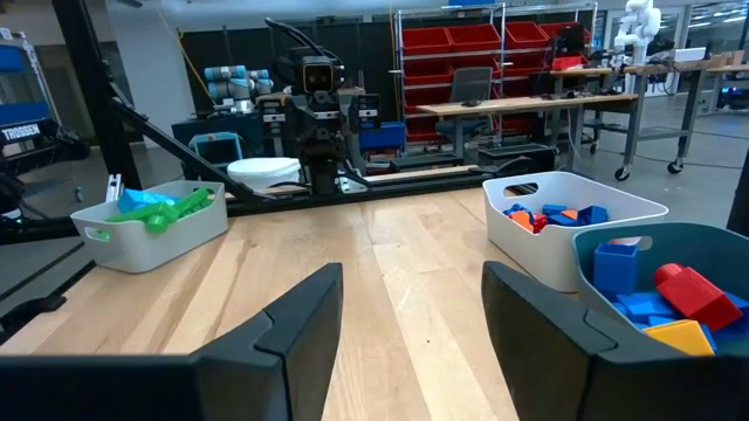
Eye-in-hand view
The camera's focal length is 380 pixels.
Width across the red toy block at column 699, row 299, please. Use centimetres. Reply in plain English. The physical width of the red toy block at column 699, row 299 comes out to 3.2 cm.
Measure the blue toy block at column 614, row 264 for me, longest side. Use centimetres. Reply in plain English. The physical length of the blue toy block at column 614, row 264 comes to roughly 4.9 cm.
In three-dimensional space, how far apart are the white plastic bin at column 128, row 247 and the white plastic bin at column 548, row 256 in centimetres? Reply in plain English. The straight-line distance between the white plastic bin at column 128, row 247 and the white plastic bin at column 548, row 256 is 54.4 cm.
